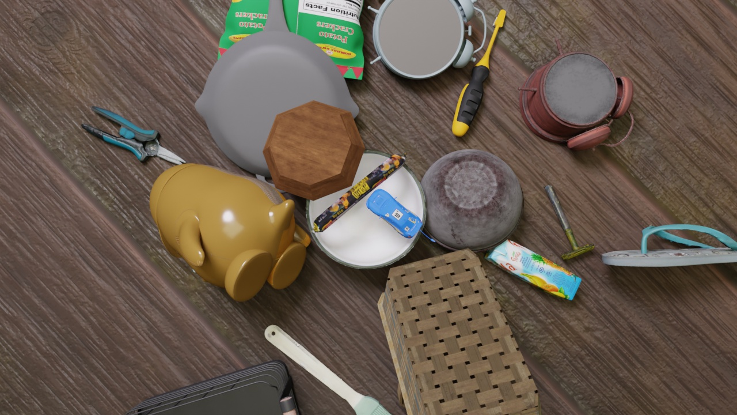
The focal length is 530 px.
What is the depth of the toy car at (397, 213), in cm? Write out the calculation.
Edge pixels: (370, 194), (417, 232)
Physical size ≈ 7.2 cm
Apparent size = √((417 - 370)² + (232 - 194)²) = 60 px
Depth = focal length · physical size / apparent size = 530 · 7.2 / 60 = 63.6 cm
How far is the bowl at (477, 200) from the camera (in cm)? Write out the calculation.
Edge pixels: (425, 200), (523, 200)
Physical size ≈ 12.8 cm
Apparent size = 523 - 425 = 98 px
Depth = focal length · physical size / apparent size = 530 · 12.8 / 98 = 69.2 cm
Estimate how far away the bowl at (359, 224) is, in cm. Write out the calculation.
Edge pixels: (323, 252), (414, 174)
Physical size ≈ 16.0 cm
Apparent size = √((414 - 323)² + (252 - 174)²) = 120 px
Depth = focal length · physical size / apparent size = 530 · 16.0 / 120 = 70.7 cm
